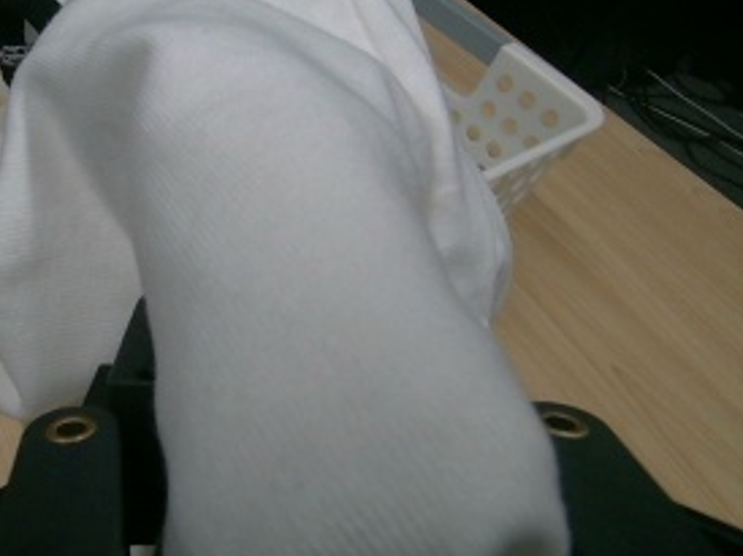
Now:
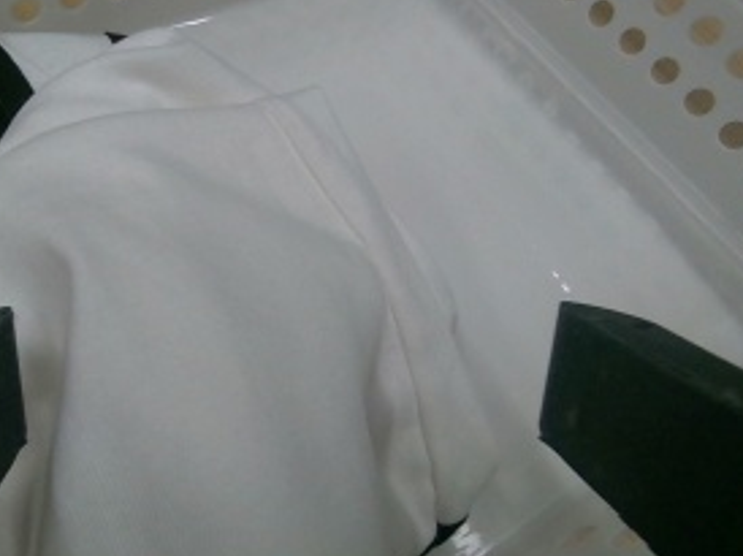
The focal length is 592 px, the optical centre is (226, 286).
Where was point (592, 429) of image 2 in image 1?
on the gripper
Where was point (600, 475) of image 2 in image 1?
on the gripper
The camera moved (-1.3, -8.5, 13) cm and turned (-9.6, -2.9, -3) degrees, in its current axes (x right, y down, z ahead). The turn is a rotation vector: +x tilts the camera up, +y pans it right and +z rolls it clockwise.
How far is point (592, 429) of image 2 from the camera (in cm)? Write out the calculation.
In image 1: it moves with the camera, so can't triangulate
Depth by eye ≈ 8.0 cm
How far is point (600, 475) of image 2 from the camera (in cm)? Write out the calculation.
In image 1: it moves with the camera, so can't triangulate
Depth by eye ≈ 7.9 cm
